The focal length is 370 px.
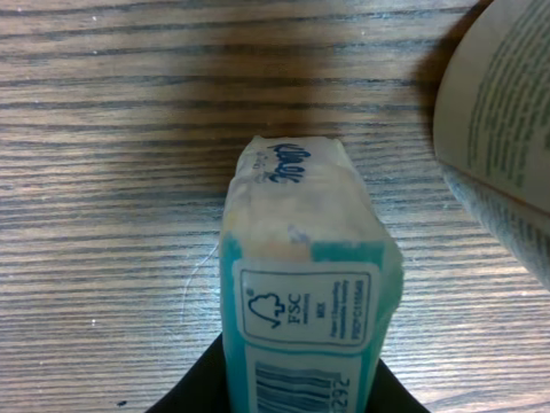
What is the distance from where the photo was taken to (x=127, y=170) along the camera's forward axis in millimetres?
103

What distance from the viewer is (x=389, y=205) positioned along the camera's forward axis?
0.349 feet

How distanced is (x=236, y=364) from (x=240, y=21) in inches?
2.89

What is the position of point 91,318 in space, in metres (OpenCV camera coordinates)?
(-0.061, 0.037, 0.126)

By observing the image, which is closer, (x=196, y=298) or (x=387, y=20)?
(x=387, y=20)

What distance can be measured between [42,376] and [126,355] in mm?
34

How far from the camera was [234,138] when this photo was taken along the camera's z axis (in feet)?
0.324

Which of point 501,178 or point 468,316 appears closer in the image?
point 501,178

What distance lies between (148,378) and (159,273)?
0.157 ft

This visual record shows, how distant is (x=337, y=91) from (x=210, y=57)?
0.105 feet

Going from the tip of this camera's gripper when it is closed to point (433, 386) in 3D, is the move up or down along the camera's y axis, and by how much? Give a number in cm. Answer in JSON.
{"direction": "down", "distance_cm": 3.4}

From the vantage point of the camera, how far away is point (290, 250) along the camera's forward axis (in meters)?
0.053

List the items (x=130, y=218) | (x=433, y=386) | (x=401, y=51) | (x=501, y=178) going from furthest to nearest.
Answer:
(x=433, y=386) > (x=130, y=218) > (x=401, y=51) > (x=501, y=178)

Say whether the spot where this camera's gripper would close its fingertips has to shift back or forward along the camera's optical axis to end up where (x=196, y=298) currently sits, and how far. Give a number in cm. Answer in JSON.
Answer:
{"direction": "forward", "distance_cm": 2.6}

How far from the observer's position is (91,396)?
0.466ft

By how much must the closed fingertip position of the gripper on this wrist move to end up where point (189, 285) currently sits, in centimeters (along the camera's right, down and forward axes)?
(-3.0, -0.9, 2.4)

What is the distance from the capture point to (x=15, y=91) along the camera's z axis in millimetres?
94

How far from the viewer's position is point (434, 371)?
5.33 inches

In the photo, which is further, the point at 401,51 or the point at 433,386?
the point at 433,386

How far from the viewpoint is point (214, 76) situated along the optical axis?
0.301 feet

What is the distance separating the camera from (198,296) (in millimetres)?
121

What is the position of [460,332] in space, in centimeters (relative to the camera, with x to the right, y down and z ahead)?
(6.5, 4.4, 12.7)

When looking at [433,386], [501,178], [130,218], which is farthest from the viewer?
[433,386]

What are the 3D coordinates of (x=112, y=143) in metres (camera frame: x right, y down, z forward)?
(-0.043, -0.016, 0.100)

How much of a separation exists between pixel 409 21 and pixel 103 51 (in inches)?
2.86

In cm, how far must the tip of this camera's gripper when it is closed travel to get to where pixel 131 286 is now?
5.5
